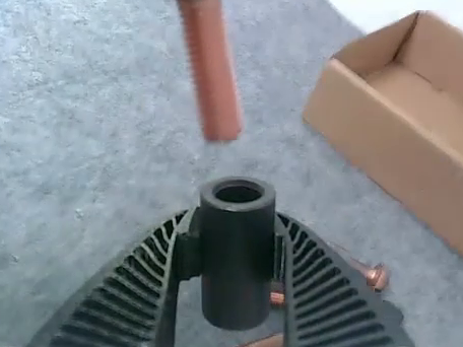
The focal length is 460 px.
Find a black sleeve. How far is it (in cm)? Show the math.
Pixel: (235, 247)
Edges: (226, 329), (234, 177)
Size in pixels = √((234 - 226)² + (329 - 177)²) = 152 px
Real size ≈ 4.2 cm
Depth = focal length × real size / size in pixels = 460 × 4.2 / 152 = 12.7 cm
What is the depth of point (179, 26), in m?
0.44
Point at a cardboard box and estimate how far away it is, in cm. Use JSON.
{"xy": [405, 160], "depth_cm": 34.8}
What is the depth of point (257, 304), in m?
0.13
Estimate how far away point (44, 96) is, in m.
0.34
